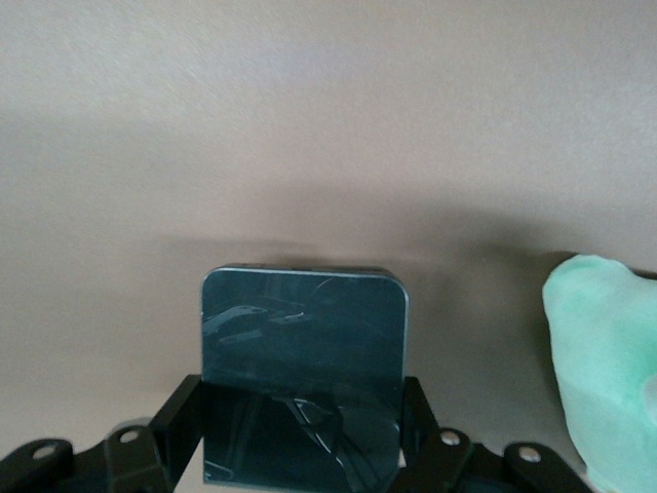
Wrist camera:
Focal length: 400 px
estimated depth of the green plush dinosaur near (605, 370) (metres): 0.147
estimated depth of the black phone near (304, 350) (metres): 0.141
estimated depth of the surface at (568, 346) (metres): 0.169
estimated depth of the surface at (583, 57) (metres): 0.173
